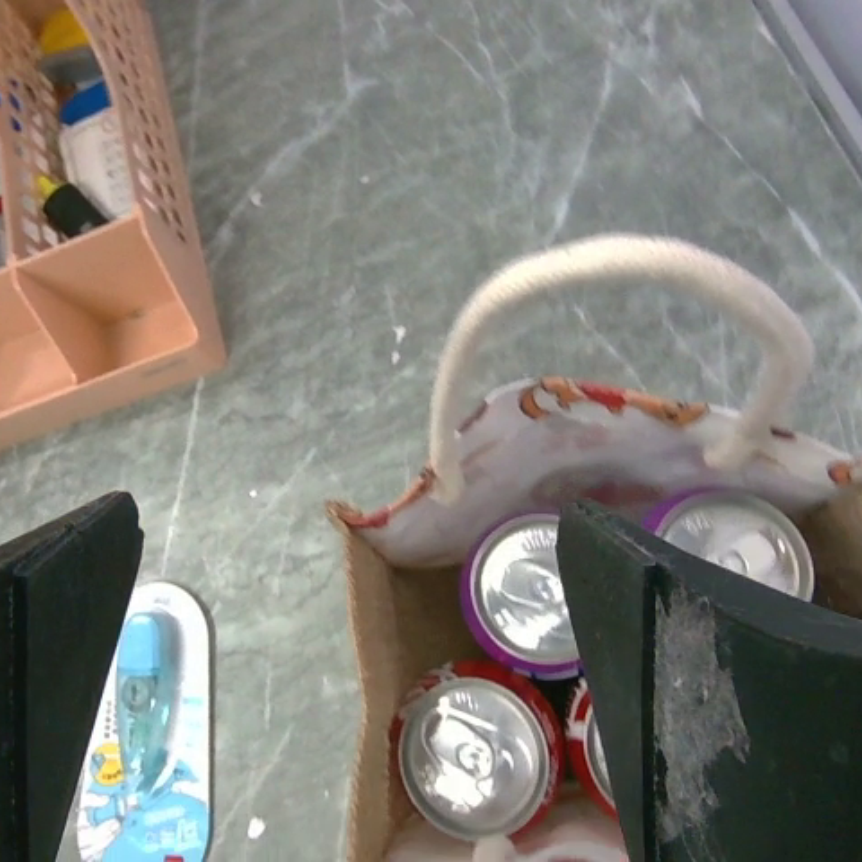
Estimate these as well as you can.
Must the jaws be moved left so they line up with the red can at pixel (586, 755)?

nope

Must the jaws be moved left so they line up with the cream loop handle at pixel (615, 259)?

nope

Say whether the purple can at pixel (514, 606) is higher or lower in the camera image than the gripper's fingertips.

lower

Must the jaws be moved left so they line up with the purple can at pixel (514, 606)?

nope

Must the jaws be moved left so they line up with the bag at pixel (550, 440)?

nope

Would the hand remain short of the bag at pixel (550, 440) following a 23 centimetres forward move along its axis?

nope

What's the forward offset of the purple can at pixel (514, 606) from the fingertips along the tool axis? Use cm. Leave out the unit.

3.5

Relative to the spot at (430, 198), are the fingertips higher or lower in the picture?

lower

